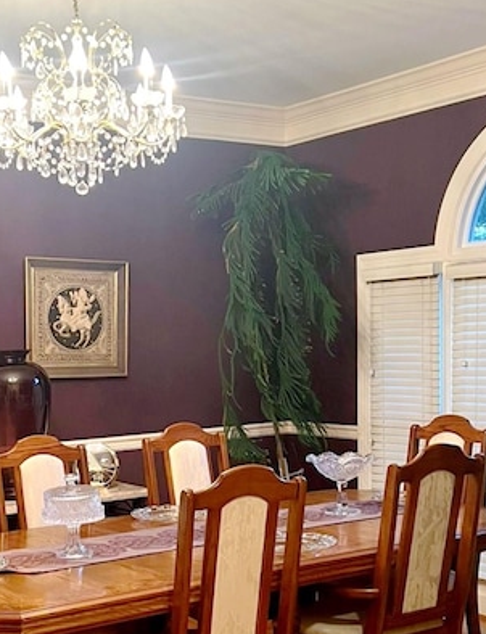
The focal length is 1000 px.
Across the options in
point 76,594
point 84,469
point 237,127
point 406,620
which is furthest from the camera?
point 237,127

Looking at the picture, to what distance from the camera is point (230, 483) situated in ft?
8.55

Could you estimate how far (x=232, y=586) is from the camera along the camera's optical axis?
2.65 meters

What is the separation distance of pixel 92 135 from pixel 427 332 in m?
2.44

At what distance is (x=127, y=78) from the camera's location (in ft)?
16.5

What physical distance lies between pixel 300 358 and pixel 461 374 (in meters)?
0.89

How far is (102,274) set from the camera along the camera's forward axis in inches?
210

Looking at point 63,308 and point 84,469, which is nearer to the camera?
point 84,469

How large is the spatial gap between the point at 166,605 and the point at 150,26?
2617 millimetres

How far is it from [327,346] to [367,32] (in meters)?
1.88

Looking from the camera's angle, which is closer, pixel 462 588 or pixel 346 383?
pixel 462 588

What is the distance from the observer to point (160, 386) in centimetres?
556

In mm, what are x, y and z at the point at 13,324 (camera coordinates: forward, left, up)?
(4995, 1159, -35)

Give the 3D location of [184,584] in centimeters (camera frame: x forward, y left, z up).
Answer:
(256, 15, -71)

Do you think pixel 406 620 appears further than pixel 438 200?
No

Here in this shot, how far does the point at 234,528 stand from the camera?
2.64 metres

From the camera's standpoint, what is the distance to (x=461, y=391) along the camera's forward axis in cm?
509

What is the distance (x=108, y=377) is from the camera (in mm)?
5335

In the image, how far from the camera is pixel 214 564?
2.60 meters

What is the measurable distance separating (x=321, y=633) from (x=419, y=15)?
258 centimetres

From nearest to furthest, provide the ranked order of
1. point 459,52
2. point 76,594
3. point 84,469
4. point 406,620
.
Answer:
point 76,594 → point 406,620 → point 84,469 → point 459,52

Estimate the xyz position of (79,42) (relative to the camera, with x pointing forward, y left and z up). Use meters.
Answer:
(3.24, 0.52, 0.86)

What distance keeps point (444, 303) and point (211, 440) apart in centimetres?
156
